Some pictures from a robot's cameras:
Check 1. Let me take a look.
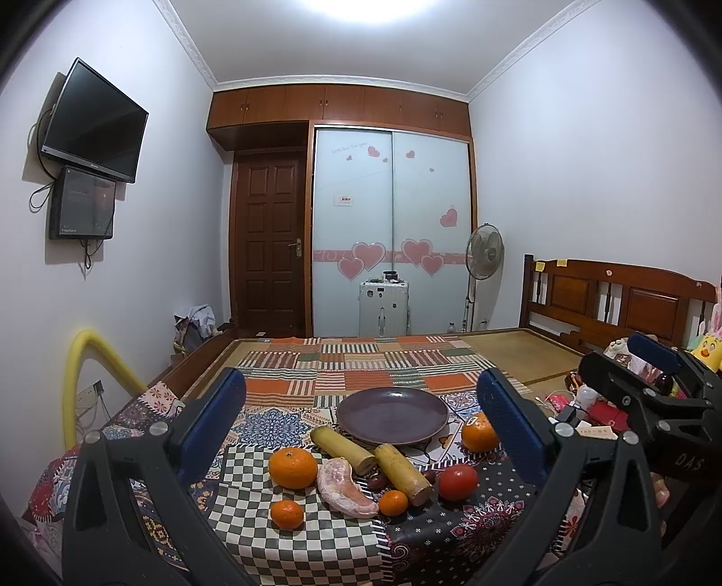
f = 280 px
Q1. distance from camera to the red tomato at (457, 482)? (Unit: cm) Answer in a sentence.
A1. I'd estimate 24.7 centimeters.

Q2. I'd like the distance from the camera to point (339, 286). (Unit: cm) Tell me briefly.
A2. Around 236.5 centimeters.

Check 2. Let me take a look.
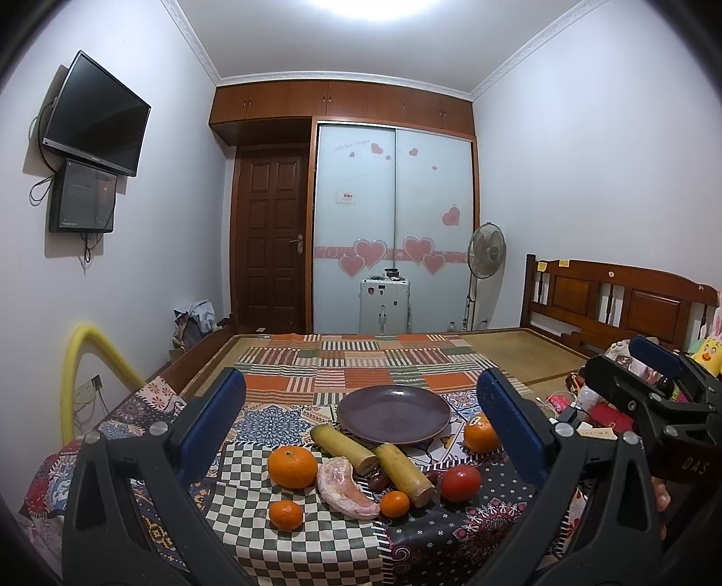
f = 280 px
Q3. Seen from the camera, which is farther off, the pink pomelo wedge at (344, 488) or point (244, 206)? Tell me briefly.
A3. Point (244, 206).

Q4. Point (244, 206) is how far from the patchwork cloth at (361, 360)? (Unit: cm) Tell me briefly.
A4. Just about 231.6 centimeters.

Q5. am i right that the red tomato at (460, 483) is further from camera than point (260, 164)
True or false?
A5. False

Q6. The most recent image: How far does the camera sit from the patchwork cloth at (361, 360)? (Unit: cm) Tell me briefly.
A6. Roughly 120.1 centimeters from the viewpoint.

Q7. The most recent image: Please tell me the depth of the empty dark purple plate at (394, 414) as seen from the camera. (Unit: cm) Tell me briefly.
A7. 45.7 centimeters, roughly.

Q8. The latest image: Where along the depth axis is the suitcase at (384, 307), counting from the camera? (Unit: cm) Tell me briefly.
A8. Close to 202.1 centimeters.

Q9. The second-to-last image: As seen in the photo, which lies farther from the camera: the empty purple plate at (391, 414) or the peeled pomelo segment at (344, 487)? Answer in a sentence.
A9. My answer is the empty purple plate.

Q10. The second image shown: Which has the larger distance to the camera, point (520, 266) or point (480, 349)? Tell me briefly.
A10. Point (520, 266), by depth.

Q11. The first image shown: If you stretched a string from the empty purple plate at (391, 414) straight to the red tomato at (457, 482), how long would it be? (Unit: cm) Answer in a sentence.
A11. They're about 22.7 centimeters apart.

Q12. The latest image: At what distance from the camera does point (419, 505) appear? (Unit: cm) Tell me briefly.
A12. 24.1 centimeters.

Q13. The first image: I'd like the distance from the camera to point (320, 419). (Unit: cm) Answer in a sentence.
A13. The depth is 46.5 centimeters.

